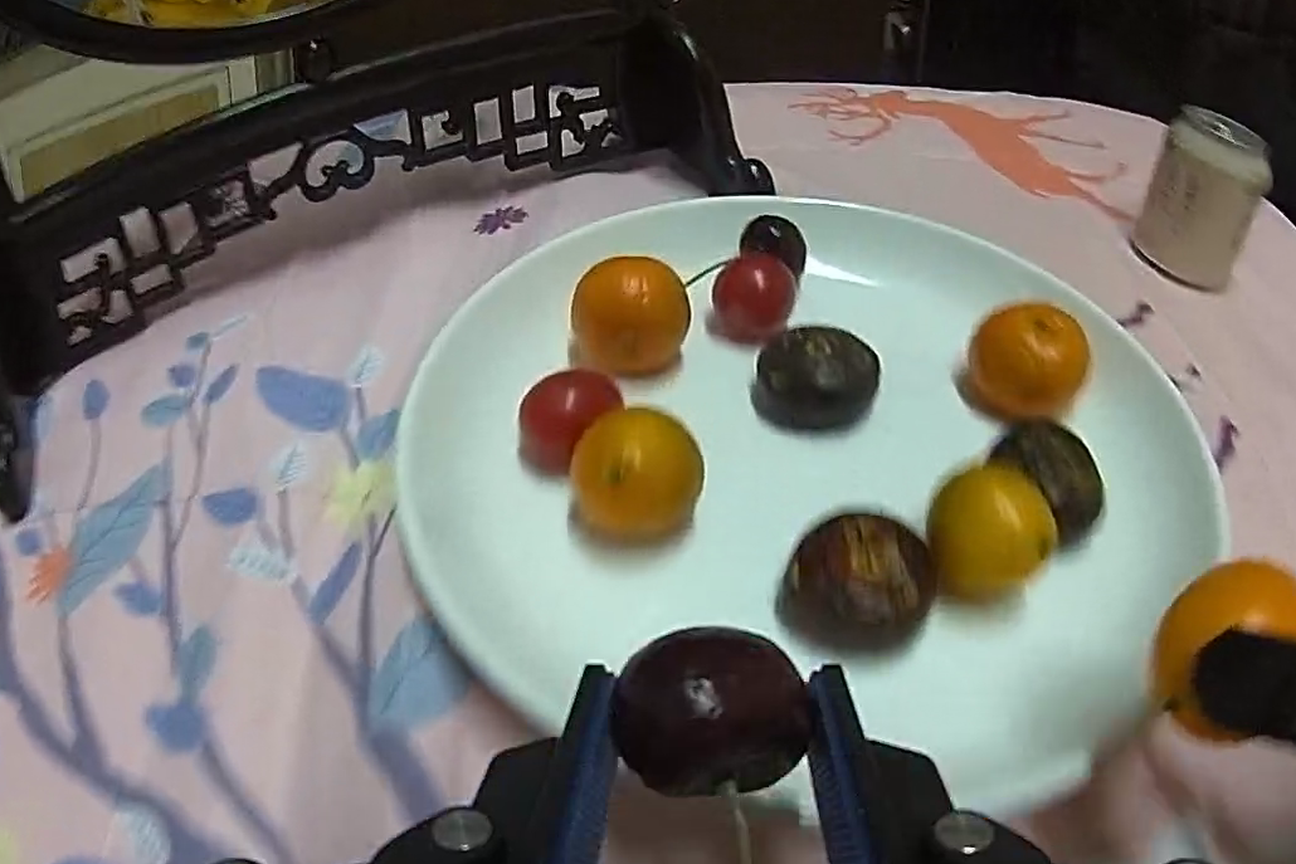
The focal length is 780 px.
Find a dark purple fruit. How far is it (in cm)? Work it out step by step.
Location: (712, 726)
Endpoints: (611, 718), (812, 704)
Size in the image = √((812 − 611)² + (718 − 704)²) = 201 px
Physical size ≈ 2.9 cm
Depth = focal length × physical size ÷ size in the image = 780 × 2.9 ÷ 201 = 11.3 cm
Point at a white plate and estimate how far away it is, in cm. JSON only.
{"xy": [508, 447], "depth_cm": 23.7}
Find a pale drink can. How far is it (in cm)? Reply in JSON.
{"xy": [1207, 195], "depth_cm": 32.0}
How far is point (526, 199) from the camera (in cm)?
36.6
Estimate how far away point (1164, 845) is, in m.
0.165
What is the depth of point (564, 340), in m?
0.268
